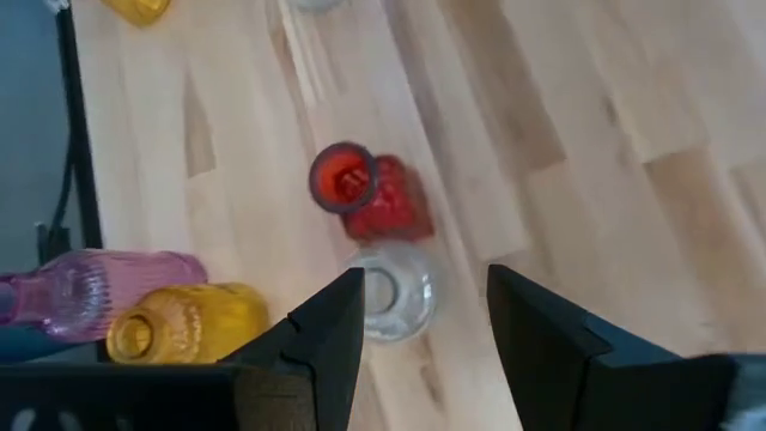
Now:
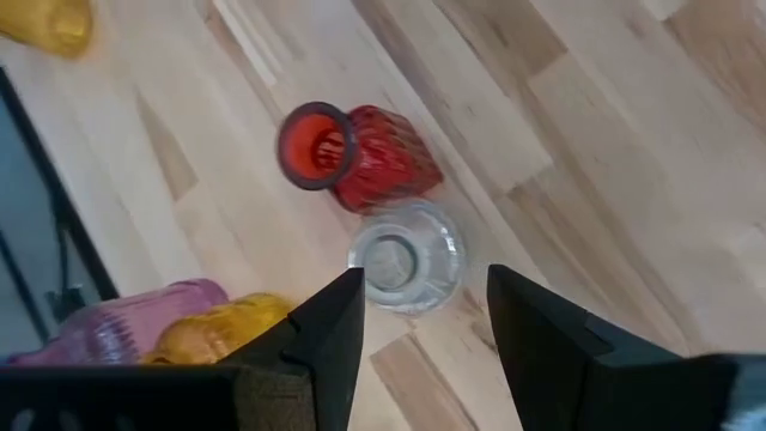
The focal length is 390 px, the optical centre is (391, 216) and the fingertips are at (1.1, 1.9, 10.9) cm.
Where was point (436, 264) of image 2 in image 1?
[410, 304]
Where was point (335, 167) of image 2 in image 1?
[351, 198]
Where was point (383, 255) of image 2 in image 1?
[371, 284]
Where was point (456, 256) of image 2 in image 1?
[429, 302]
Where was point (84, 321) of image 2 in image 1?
[75, 262]
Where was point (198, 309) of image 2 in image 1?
[180, 282]
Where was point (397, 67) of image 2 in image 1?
[423, 128]
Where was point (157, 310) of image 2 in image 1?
[143, 272]
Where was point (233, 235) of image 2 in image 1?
[232, 225]
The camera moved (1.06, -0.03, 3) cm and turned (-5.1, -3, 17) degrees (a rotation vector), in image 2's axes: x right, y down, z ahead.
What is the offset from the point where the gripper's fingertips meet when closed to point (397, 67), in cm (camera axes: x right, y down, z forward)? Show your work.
Match in image 1: (423, 128)
Lens distortion: small
Without the rotation = (423, 128) rotated by (5.1, 3, -17) degrees = (411, 82)
Disparity in y = 82 - 67 = 15 px
Pixels from centre = 82 - 216 = -134 px
Depth = (focal length · move down - pixels from centre · move ahead) / disparity = (390 · (-0.03) - (-134) · 3) / 15 = (-11.7 - (-402)) / 15 = 390.3 / 15 = 26.0 cm
Right of the camera = (x - centre x) · depth / focal length = (397 - 391) · 26.0 / 390 = 0.4 cm
Down from the camera = (y - centre y) · depth / focal length = (67 - 216) · 26.0 / 390 = -9.9 cm
Offset = (right, down, depth) - fingertips = (0.4, -9.9, 26.0) - (1.1, 1.9, 10.9) = (-0.7, -11.8, 15.1) cm
If I closed now, would that point be between the fingertips? no
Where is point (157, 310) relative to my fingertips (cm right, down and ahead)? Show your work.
Match in image 1: (143, 272)
Lens distortion: small
Without the rotation = (143, 272) rotated by (5.1, 3, -17) degrees = (195, 300)
Disparity in x = 195 - 157 = 38 px
Pixels from centre = 195 - 391 = -196 px
Depth = (focal length · move right - pixels from centre · move ahead) / disparity = (390 · 1.06 - (-196) · 3) / 38 = (413.4 - (-588)) / 38 = 1001.4 / 38 = 26.4 cm
Right of the camera ≈ -16.1 cm
Down from the camera ≈ 6.4 cm
Offset = (right, down, depth) - fingertips = (-16.1, 6.4, 26.4) - (1.1, 1.9, 10.9) = (-17.2, 4.5, 15.5) cm
If I closed now, would that point be between the fingertips? no
